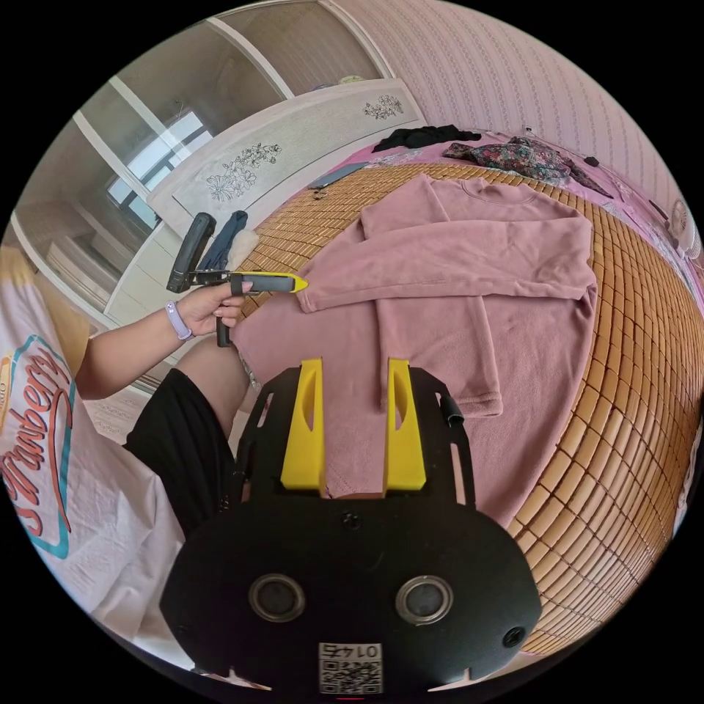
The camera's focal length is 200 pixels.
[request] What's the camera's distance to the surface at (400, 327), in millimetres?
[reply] Somewhere near 302 millimetres.
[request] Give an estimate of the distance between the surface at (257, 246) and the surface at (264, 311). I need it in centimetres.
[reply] roughly 56.0 centimetres
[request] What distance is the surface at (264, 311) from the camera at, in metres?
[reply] The surface at (264, 311) sits about 0.483 metres away.
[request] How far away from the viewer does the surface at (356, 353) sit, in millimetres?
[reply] It's about 325 millimetres away.
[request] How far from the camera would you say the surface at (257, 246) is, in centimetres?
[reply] It's roughly 81.6 centimetres from the lens.
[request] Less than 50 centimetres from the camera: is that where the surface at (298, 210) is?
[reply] no
